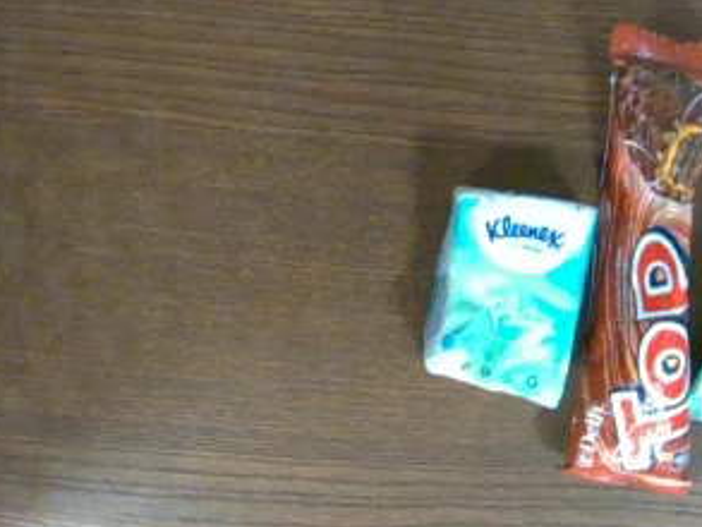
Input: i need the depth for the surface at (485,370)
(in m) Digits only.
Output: 0.290
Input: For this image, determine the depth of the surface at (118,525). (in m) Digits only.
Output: 0.349
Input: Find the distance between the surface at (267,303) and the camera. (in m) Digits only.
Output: 0.333
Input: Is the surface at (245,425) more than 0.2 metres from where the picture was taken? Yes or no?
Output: yes
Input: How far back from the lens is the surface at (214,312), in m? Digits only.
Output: 0.336
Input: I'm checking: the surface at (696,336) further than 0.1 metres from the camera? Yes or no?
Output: yes
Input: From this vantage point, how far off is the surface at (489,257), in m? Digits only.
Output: 0.287
